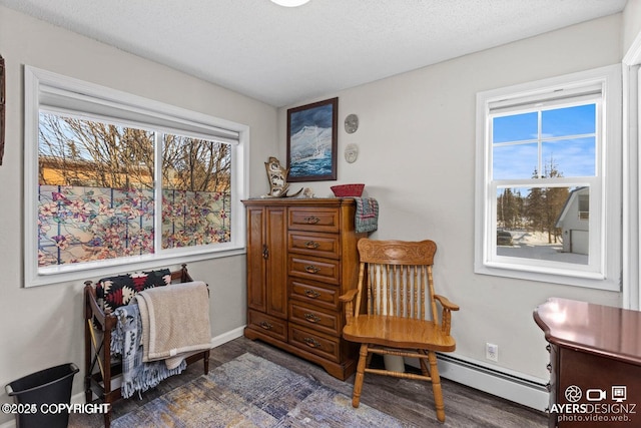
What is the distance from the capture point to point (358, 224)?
241cm

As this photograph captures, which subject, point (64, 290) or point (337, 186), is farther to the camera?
point (337, 186)

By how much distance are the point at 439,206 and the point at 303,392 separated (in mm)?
1721

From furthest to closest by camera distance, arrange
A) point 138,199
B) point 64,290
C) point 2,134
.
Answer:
point 138,199
point 64,290
point 2,134

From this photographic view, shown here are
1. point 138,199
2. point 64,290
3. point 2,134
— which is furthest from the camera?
point 138,199

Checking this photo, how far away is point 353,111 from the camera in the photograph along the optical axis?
112 inches

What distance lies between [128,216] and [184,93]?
113cm

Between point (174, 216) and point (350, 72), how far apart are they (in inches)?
77.7

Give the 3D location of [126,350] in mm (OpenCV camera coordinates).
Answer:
(-1188, 835, 1841)

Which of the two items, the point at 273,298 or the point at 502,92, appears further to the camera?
the point at 273,298

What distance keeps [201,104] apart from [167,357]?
2075mm

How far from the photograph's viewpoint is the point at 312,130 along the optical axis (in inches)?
124

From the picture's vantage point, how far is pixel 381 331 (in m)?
2.06

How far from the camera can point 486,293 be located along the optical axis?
86.1 inches

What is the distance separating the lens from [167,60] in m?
2.36

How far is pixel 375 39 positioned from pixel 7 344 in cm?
295

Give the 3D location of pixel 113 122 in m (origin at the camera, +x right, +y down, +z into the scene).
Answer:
(-1.53, -0.67, 2.22)

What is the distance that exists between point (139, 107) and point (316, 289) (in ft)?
6.58

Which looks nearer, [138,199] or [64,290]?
[64,290]

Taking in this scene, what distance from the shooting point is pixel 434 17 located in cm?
181

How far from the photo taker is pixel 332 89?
2920 mm

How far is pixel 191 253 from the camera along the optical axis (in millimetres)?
2693

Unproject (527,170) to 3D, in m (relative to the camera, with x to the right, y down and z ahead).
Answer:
(1.47, -0.31, 2.13)
